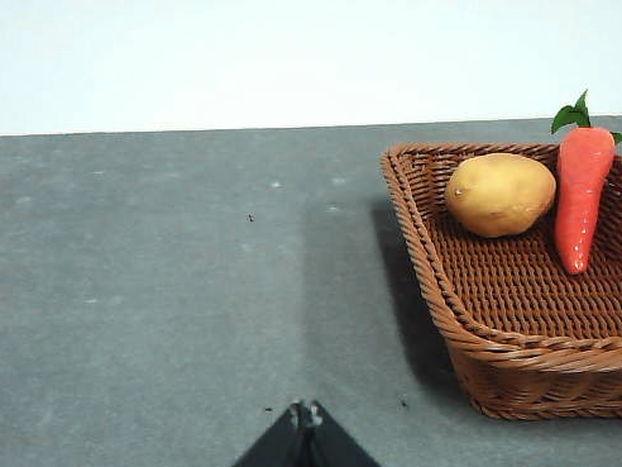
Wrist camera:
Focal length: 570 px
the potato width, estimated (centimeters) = 8
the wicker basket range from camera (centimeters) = 26
